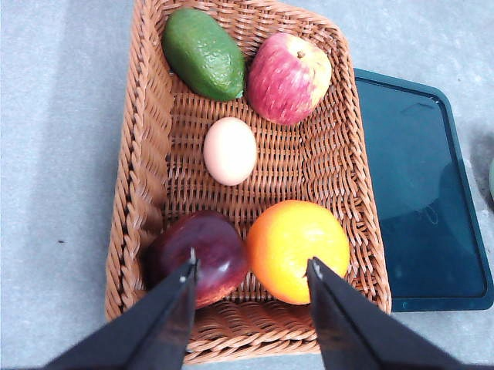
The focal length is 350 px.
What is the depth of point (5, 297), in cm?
23.4
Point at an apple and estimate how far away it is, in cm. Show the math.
Location: (289, 80)
Edge pixels: (268, 119), (307, 41)
Span in the image = √((307 − 268)² + (119 − 41)²) = 87 px
Physical span ≈ 7.5 cm
Distance from the camera = focal length × physical span / span in the image = 350 × 7.5 / 87 = 30.2 cm
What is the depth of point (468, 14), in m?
0.571
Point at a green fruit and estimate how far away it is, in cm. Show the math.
Location: (203, 54)
Edge pixels: (181, 79), (227, 35)
Span in the image = √((227 − 181)² + (79 − 35)²) = 64 px
Physical span ≈ 5.5 cm
Distance from the camera = focal length × physical span / span in the image = 350 × 5.5 / 64 = 30.1 cm
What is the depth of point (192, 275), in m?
0.112
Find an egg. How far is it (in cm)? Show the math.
Location: (230, 146)
Edge pixels: (230, 117), (230, 185)
Span in the image = 185 − 117 = 68 px
Physical span ≈ 5.7 cm
Distance from the camera = focal length × physical span / span in the image = 350 × 5.7 / 68 = 29.3 cm
